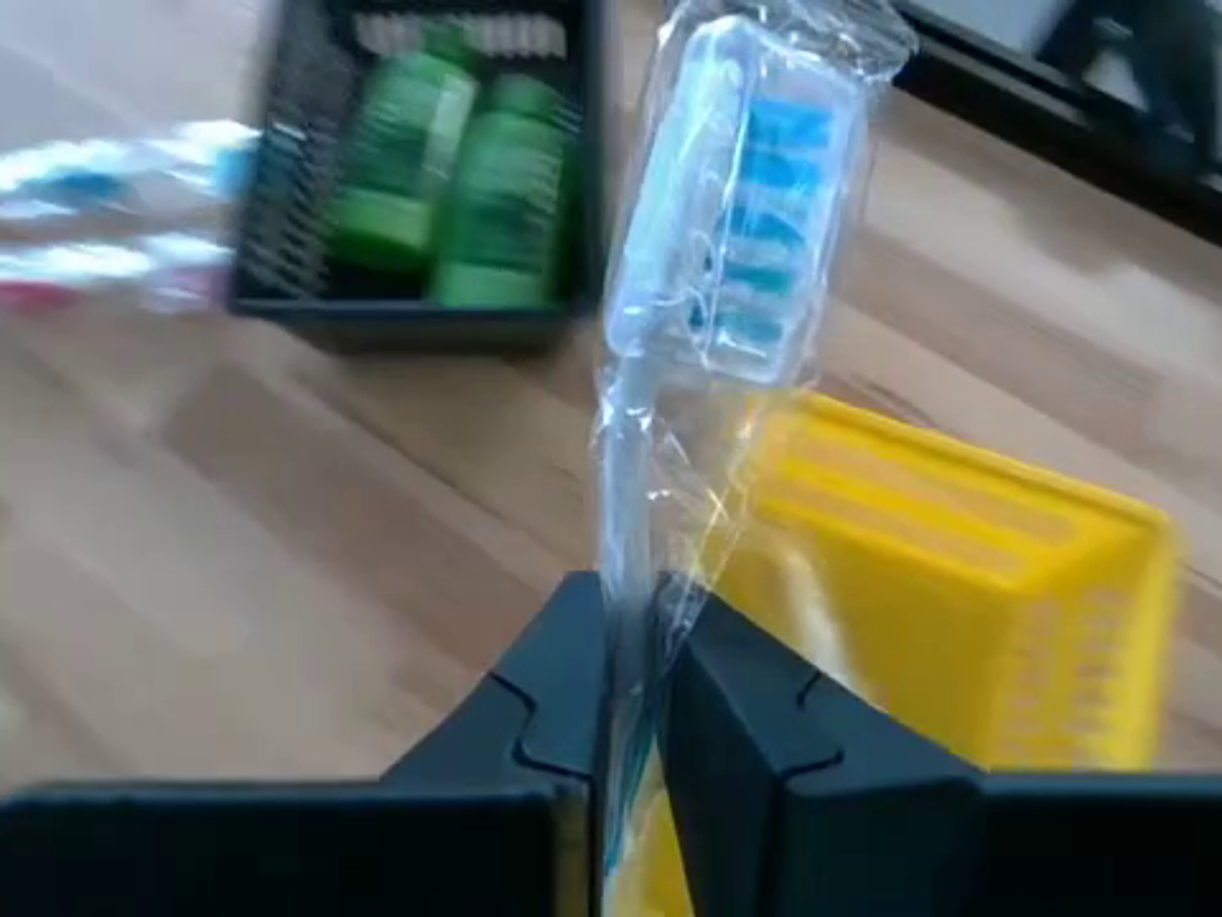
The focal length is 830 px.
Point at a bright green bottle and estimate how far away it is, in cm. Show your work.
Pixel: (505, 212)
Edge pixels: (453, 184), (562, 207)
Apparent size = sqrt((562 - 453)^2 + (207 - 184)^2) = 111 px
Real size ≈ 3.8 cm
Distance from the camera = focal length * real size / apparent size = 830 * 3.8 / 111 = 28.4 cm
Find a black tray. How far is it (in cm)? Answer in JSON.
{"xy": [357, 309], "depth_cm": 23.5}
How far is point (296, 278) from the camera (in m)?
0.266
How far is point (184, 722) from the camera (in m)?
0.247
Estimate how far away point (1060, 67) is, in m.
0.306
